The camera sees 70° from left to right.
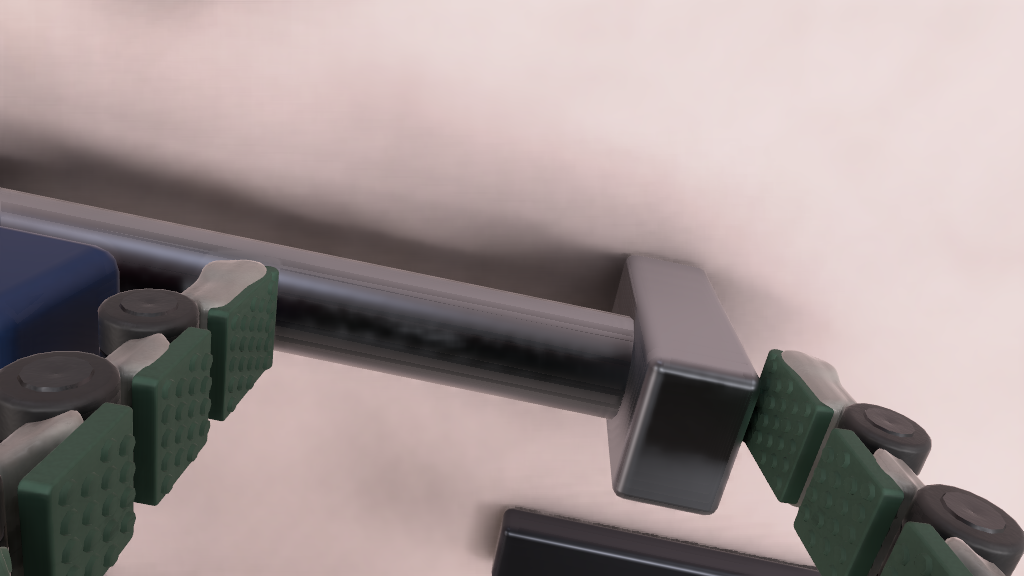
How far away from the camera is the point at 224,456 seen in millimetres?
249

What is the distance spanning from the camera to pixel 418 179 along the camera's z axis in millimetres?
209

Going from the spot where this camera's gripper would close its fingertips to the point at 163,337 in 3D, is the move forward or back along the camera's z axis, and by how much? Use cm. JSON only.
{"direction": "back", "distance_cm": 3.7}

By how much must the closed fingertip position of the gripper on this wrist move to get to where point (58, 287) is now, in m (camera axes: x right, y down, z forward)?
(-0.076, -0.016, -0.028)

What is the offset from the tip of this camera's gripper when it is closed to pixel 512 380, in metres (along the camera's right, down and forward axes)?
(-0.001, 0.006, 0.022)

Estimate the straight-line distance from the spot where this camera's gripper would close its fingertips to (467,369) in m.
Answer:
0.03

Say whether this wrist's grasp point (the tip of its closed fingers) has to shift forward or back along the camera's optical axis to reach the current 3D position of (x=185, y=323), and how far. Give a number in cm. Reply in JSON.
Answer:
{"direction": "back", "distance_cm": 3.1}

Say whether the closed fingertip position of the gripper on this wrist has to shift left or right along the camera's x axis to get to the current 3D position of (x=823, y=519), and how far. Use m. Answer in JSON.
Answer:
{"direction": "right", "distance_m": 0.052}

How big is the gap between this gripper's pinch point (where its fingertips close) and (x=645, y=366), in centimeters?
2.7

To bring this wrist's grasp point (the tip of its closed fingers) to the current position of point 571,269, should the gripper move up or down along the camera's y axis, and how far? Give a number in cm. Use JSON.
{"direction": "up", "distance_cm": 2.2}

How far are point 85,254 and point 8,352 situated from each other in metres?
0.03

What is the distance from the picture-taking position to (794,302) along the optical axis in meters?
0.21

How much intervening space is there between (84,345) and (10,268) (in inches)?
0.70

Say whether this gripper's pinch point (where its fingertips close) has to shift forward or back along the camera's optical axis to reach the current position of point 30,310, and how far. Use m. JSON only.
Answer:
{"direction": "back", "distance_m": 0.035}

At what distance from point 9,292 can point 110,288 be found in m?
0.02

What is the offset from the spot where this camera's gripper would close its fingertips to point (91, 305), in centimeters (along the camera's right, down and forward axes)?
(-7.6, -1.3, -1.9)

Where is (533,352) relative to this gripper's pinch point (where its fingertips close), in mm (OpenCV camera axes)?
(4, -1, 20)

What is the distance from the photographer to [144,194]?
0.711 ft

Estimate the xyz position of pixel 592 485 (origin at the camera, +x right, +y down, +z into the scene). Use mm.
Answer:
(27, 66, 242)

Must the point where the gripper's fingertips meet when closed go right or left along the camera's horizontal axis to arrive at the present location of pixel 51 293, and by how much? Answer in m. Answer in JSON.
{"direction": "left", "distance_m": 0.076}
